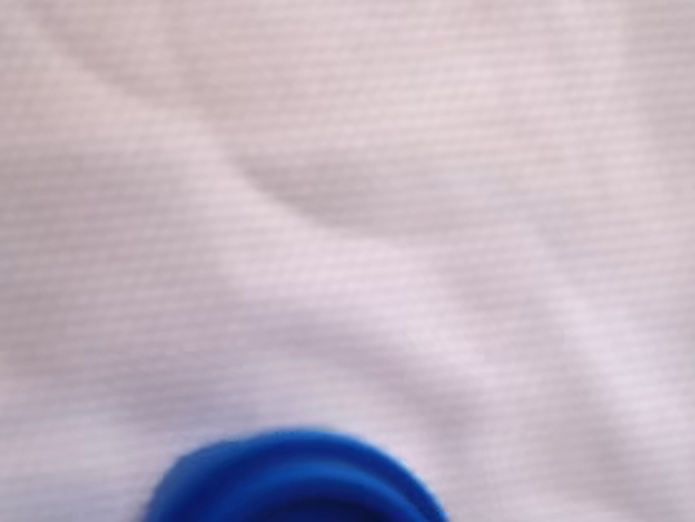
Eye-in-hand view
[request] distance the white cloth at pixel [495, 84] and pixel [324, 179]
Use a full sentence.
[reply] The white cloth at pixel [495, 84] and pixel [324, 179] are 0.031m apart.
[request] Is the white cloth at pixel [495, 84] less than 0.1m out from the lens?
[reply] No
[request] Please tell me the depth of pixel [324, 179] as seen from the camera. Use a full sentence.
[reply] The depth of pixel [324, 179] is 0.173m.
